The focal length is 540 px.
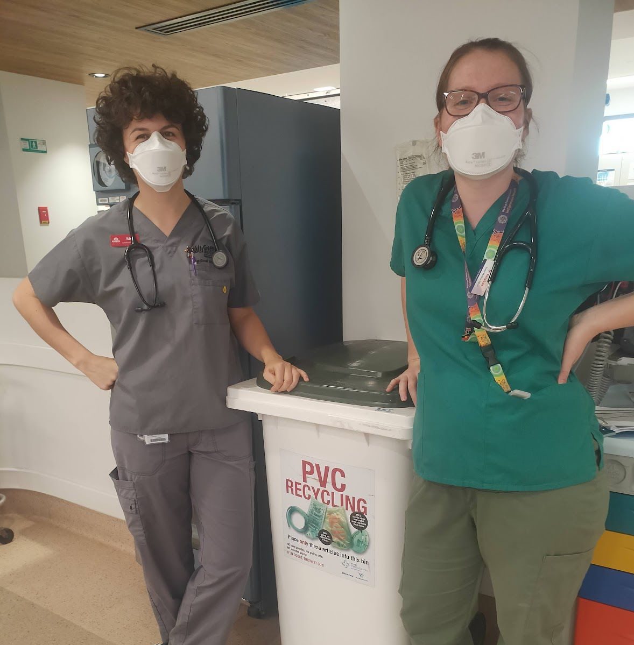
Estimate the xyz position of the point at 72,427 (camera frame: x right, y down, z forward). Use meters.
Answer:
(-1.02, 0.44, 2.23)

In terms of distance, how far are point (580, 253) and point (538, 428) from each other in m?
0.29

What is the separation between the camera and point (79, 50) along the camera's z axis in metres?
3.74

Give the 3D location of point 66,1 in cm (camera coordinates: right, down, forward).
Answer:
(-126, -161, 269)

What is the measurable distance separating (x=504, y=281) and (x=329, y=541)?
0.76 m

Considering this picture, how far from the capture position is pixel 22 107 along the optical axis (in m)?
4.71

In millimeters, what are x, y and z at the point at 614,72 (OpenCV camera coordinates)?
(2868, -2414, 5172)

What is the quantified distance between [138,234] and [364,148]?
0.72 metres

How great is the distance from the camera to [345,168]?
1.62m

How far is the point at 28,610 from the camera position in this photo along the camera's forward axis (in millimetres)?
1810

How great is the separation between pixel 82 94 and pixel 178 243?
4.87 meters

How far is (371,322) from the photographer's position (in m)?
1.67

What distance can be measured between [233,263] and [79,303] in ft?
3.48

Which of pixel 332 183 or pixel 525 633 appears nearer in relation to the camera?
pixel 525 633

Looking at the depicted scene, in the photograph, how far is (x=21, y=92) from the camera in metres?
4.69

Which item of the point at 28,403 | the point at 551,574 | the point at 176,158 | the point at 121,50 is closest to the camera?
the point at 551,574

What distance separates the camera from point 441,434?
0.96m

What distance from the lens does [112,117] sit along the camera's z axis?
1182 mm

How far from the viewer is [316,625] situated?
137 centimetres

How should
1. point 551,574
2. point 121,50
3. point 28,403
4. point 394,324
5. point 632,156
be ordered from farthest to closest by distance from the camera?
point 632,156 > point 121,50 > point 28,403 > point 394,324 > point 551,574

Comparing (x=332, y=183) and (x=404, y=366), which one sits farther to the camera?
(x=332, y=183)

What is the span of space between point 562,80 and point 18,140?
4.81 meters

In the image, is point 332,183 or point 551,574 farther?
point 332,183
